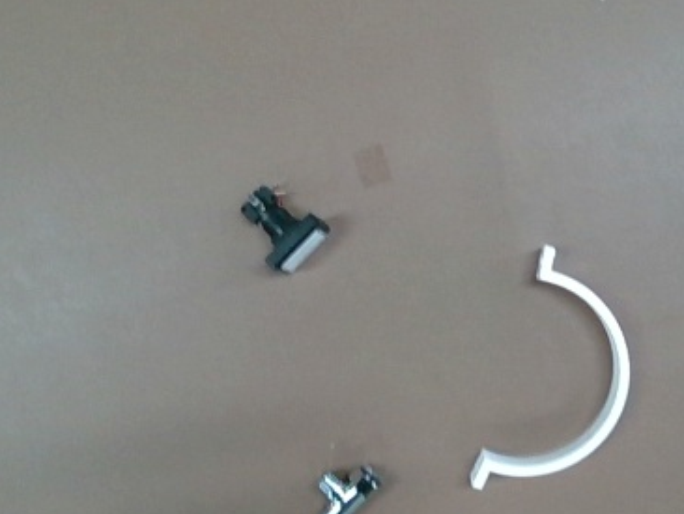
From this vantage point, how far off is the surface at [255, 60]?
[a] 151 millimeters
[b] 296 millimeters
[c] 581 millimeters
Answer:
c
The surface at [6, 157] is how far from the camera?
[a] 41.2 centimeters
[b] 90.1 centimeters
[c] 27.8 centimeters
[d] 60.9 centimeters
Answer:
d
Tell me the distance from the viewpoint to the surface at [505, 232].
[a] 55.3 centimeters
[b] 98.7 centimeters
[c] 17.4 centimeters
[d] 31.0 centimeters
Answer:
a
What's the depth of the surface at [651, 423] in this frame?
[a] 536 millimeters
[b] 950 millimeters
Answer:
a
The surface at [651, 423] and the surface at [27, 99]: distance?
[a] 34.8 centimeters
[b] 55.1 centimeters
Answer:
b
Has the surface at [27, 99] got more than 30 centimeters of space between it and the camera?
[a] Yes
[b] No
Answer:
a
